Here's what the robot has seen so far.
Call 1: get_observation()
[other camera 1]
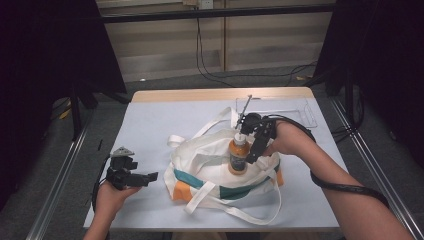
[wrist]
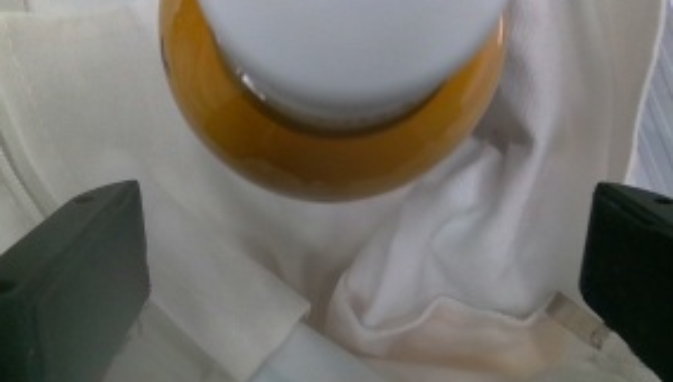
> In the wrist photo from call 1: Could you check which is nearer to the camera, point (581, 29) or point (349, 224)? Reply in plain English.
Point (581, 29), I think.
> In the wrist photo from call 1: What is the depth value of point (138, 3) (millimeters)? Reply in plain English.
It's roughly 198 mm from the lens.
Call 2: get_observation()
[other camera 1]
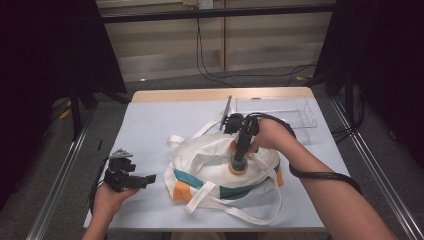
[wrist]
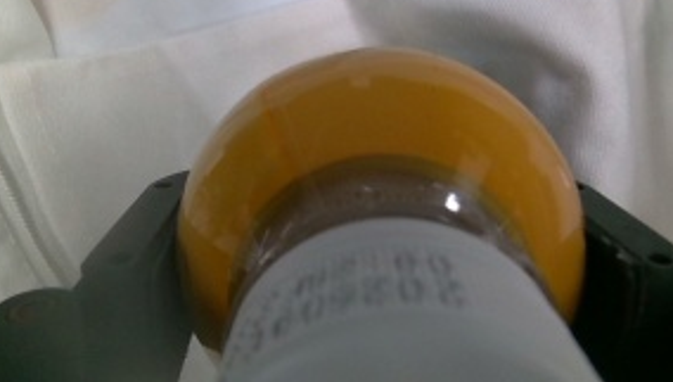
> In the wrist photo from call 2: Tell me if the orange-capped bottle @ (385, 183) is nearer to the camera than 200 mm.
Yes.
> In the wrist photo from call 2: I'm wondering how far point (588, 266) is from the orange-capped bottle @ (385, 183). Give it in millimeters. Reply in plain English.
Roughly 38 mm.
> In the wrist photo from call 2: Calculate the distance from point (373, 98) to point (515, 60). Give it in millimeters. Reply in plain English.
It's about 68 mm.
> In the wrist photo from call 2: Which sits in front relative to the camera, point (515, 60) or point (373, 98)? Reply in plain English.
Looks like point (373, 98).
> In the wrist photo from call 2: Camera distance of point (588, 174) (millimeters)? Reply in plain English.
Somewhere near 124 mm.
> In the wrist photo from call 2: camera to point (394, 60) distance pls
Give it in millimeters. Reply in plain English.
Estimated at 79 mm.
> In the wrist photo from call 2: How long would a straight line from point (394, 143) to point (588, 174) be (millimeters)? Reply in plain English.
Around 71 mm, point to point.
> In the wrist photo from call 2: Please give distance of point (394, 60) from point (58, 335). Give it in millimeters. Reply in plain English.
About 60 mm apart.
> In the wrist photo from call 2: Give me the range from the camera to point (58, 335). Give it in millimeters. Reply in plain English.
It's 62 mm away.
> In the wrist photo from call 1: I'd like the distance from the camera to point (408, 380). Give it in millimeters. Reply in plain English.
I'd say 184 mm.
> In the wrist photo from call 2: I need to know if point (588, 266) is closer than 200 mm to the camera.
Yes.
